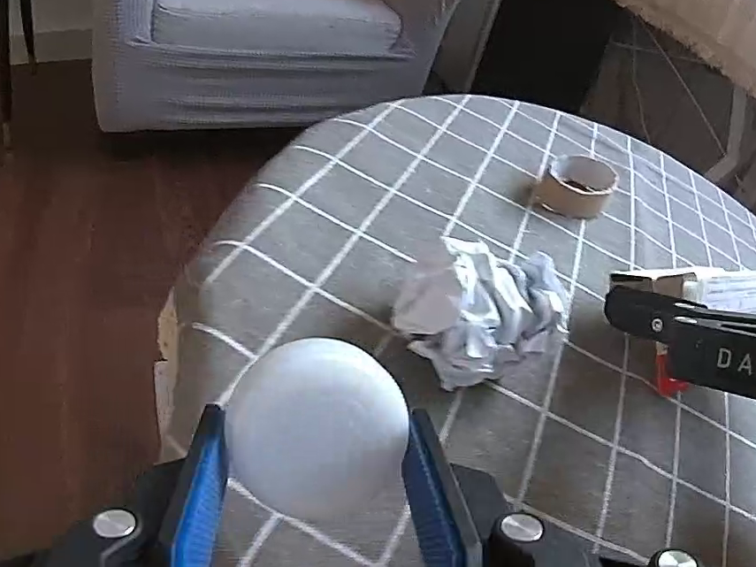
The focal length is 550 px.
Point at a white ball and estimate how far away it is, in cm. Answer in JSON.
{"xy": [316, 418], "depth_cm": 10.7}
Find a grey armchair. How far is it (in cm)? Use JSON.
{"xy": [188, 47], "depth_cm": 87.8}
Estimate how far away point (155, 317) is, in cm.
82.8
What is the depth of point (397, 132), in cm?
29.7
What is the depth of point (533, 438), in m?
0.174
